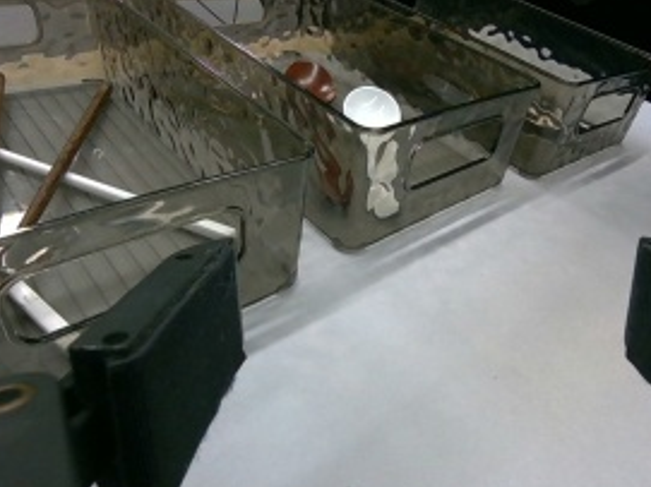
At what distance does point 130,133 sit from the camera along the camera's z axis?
1.161 feet

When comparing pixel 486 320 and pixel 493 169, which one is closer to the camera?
pixel 486 320

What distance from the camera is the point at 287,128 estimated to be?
230 millimetres

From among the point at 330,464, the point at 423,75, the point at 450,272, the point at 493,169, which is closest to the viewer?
the point at 330,464

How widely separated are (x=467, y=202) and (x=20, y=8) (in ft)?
1.036

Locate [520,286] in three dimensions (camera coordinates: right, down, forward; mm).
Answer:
(108, 24, 279)

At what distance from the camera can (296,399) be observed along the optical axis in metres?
0.214

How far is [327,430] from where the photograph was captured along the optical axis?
204 mm

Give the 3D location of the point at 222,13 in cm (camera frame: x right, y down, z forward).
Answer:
(-8.4, -19.2, 44.1)

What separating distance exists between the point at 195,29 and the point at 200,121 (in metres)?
0.074

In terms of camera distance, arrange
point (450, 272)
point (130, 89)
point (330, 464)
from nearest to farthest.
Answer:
point (330, 464) < point (450, 272) < point (130, 89)

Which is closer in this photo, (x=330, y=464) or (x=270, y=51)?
(x=330, y=464)

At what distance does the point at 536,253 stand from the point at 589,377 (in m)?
0.091

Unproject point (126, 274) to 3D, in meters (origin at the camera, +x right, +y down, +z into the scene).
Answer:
(-0.091, 0.014, 0.256)

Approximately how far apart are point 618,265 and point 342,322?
0.184 m

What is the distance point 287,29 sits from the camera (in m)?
0.485

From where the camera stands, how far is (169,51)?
29.9cm

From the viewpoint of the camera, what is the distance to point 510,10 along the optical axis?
0.499 meters

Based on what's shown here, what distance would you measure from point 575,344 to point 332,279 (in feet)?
0.416

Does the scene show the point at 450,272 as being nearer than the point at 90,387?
No

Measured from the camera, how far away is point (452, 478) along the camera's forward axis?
0.630 feet

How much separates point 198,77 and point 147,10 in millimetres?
132

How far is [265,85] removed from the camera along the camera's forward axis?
0.286 meters
